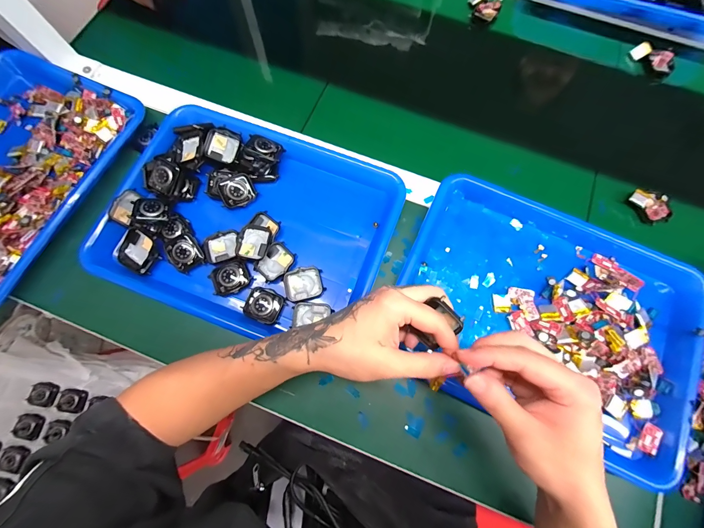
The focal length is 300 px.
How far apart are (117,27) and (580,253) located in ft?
2.682

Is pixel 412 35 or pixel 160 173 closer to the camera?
pixel 160 173

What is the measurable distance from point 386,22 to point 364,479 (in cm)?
83.4

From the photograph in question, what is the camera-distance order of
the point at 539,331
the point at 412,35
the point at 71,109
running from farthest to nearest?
the point at 412,35, the point at 71,109, the point at 539,331

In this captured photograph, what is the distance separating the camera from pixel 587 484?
0.660 feet

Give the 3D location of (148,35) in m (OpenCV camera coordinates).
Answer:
(-0.392, -0.440, 0.578)

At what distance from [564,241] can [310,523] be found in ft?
1.603

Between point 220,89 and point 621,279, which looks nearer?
point 621,279

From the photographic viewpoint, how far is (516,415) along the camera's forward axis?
0.211 metres

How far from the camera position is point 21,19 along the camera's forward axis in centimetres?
37.3

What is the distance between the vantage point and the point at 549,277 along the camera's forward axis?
1.201ft

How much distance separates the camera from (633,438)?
32.6 centimetres

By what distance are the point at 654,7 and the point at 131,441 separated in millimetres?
855

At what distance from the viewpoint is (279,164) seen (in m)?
0.398

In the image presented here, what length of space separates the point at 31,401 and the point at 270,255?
52.2cm

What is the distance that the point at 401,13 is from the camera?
616 millimetres

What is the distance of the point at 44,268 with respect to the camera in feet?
1.210

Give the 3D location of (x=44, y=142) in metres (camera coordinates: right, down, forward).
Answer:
(-0.403, -0.159, 0.394)

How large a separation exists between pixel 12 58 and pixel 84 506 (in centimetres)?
56.3

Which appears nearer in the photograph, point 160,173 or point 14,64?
point 160,173

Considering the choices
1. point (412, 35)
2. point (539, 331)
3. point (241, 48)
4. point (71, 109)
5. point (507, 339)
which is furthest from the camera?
point (241, 48)

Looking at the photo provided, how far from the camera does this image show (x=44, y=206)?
37.0 centimetres

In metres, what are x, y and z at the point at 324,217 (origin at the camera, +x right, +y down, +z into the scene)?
(-0.036, -0.062, 0.396)
